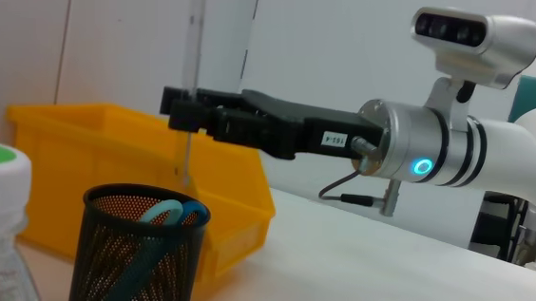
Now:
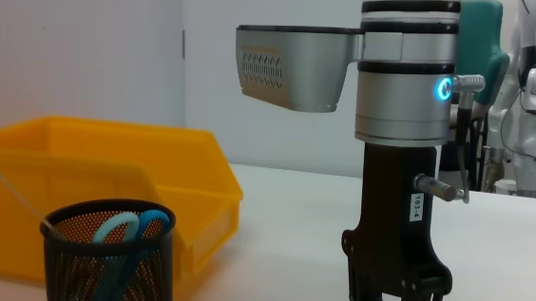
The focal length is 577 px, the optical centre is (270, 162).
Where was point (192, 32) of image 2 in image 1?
[255, 53]
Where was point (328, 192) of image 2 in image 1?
[357, 232]
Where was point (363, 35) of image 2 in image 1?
moved
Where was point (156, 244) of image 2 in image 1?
[187, 236]
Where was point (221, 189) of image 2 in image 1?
[256, 203]
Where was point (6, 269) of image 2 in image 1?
[36, 237]
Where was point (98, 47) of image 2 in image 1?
[165, 49]
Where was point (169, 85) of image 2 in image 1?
hidden
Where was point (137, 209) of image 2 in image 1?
[175, 201]
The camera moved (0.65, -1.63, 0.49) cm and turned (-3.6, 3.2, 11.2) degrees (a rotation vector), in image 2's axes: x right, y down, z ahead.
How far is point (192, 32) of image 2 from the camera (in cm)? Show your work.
Same point in image 1: (255, 53)
Lens distortion: small
Corrected for the turn = (255, 53) rotated by (3.6, -3.2, -11.2) degrees = (198, 23)
Parallax in y = 23 - 32 = -9 px, too small to triangulate
Depth by eye: about 88.4 cm
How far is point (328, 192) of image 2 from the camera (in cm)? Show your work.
Same point in image 1: (357, 232)
Lens distortion: small
Corrected for the turn = (357, 232) rotated by (3.6, -3.2, -11.2) degrees = (332, 180)
Parallax in y = 180 - 192 = -12 px
Pixels from centre = 180 - 162 = 18 px
Depth = (focal length * move down - pixels from centre * move ahead) / parallax = (577 * (-1.63) - 18 * 0.49) / (-12) = (-940.51 - 8.82) / (-12) = -949.33 / (-12) = 79.1 cm
